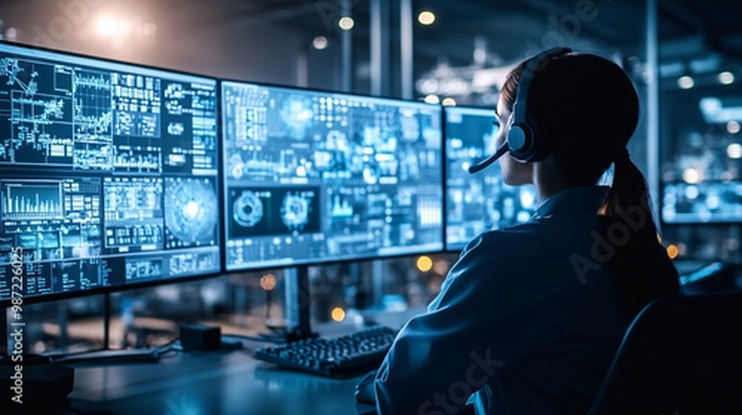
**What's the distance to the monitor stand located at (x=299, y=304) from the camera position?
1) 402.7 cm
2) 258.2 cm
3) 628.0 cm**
2

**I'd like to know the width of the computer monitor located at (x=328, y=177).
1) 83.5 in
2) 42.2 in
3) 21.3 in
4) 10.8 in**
3

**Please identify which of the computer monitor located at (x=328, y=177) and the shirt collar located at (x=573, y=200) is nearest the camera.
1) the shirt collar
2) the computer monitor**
1

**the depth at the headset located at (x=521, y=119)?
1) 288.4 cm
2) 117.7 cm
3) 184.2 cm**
3

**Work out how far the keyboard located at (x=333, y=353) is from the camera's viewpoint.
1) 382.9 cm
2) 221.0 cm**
2

